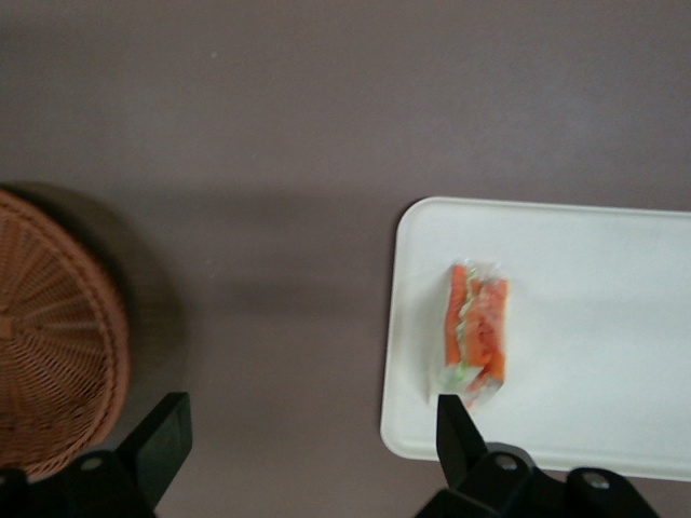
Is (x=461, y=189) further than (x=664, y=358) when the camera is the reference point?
No

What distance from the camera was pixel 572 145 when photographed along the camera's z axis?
13.92 inches

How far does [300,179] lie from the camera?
0.375 m

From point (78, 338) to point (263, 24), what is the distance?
342mm

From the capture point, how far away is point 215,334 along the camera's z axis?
1.367 feet

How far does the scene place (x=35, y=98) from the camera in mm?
372

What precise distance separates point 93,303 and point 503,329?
1.164ft

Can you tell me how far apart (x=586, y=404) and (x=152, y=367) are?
437 mm

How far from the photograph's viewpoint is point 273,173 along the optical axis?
0.375 meters

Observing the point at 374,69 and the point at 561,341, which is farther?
the point at 561,341

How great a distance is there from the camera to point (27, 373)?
1.400ft

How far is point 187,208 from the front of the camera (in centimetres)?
38.8

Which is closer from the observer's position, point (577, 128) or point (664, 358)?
point (577, 128)

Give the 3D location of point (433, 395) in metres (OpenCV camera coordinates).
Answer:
(0.084, 0.130, 0.414)

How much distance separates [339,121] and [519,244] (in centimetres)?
19.3

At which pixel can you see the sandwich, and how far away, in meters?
(477, 330), 0.362 meters

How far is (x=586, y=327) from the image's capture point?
39.0 centimetres

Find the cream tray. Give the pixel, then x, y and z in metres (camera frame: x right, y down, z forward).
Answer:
(605,271), at (0.232, 0.006, 0.376)

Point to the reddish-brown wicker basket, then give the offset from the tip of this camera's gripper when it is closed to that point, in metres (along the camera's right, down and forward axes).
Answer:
(53,335), offset (-0.279, 0.017, 0.248)

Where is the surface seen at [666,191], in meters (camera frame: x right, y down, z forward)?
(0.274, -0.063, 0.358)
